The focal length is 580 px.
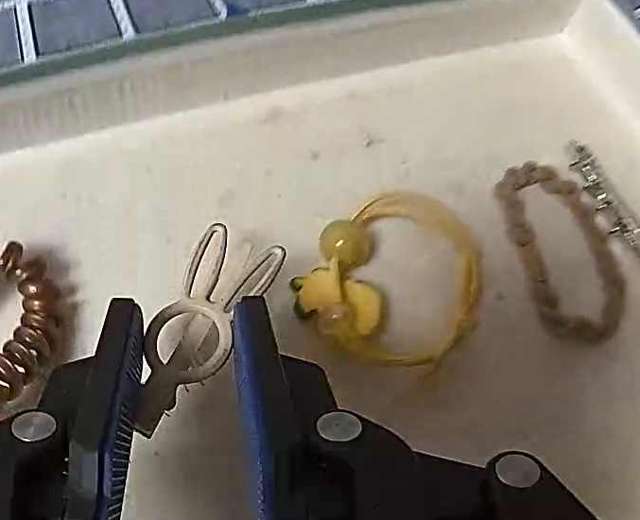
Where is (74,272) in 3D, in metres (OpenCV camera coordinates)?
(-0.067, 0.005, 0.150)

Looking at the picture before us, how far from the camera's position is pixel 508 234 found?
18.1 cm

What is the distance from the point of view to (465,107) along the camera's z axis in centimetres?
20.5

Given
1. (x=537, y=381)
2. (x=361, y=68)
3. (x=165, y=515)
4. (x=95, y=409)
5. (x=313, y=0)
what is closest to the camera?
(x=95, y=409)

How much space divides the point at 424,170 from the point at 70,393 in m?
0.13

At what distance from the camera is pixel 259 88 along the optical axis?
0.19m

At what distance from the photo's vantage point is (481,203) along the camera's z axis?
185 mm

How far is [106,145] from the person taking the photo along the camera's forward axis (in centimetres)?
17.0

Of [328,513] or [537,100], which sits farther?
[537,100]

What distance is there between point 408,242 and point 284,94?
2.61 inches

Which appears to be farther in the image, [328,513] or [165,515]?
[165,515]

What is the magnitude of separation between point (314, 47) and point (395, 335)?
9.5 cm

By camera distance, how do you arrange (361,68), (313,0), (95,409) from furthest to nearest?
(313,0), (361,68), (95,409)

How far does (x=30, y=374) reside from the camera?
0.12 meters

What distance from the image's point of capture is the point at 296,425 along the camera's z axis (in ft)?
0.29

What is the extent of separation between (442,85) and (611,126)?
0.257 feet

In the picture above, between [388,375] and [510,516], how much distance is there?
0.274 ft

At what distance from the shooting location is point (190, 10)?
212 millimetres

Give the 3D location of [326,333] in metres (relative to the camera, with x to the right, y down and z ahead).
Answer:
(0.002, 0.019, 0.152)

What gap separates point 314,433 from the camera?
0.09 metres

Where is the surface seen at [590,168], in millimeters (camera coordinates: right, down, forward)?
(101, -29, 198)

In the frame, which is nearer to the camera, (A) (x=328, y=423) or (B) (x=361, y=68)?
(A) (x=328, y=423)
